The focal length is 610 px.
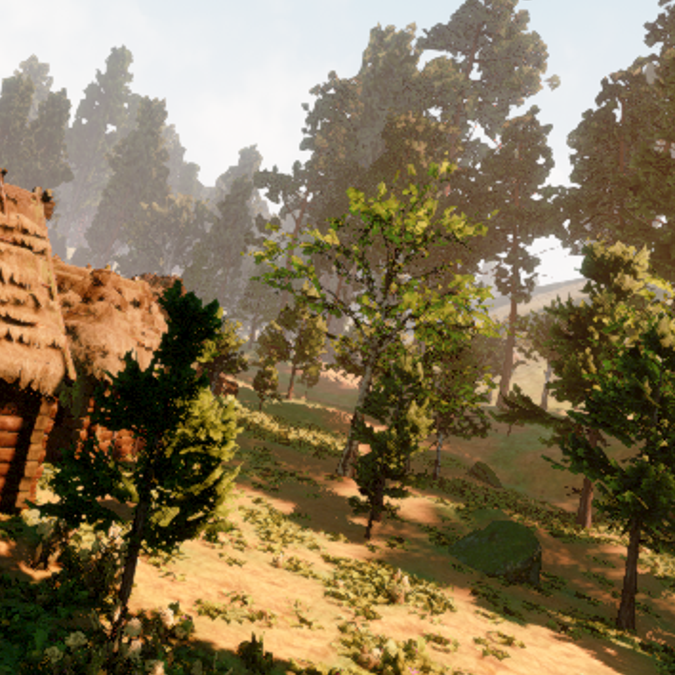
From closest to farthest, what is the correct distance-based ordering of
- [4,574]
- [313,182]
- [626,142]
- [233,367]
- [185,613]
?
[4,574] → [185,613] → [233,367] → [626,142] → [313,182]

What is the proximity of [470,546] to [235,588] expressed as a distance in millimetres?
10498

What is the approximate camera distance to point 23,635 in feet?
32.6

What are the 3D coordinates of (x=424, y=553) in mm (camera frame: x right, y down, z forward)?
(2592, 6909, 21419)

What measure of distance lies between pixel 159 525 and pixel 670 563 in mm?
22200

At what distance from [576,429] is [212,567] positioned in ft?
85.3

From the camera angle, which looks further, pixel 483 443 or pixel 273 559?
pixel 483 443

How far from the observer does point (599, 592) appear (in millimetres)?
22245

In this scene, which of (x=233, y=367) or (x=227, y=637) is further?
(x=233, y=367)

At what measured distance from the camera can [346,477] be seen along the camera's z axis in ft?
94.9

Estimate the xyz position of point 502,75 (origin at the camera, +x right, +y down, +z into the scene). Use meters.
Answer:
(20.59, -33.97, 79.14)

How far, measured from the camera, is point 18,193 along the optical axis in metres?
15.9

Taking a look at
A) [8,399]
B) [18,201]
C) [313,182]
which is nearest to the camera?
[8,399]

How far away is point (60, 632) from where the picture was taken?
1032 centimetres

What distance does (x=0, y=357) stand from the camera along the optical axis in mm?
12756

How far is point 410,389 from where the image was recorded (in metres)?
24.6

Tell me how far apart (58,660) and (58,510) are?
2.47m

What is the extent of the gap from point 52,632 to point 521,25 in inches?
3443

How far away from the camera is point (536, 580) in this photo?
21.6 m

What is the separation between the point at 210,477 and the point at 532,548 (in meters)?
15.1

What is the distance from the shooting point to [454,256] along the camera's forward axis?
6022cm

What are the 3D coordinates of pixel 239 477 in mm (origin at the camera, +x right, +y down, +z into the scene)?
(-4193, 5600, 25285)

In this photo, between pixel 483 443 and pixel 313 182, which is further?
pixel 313 182
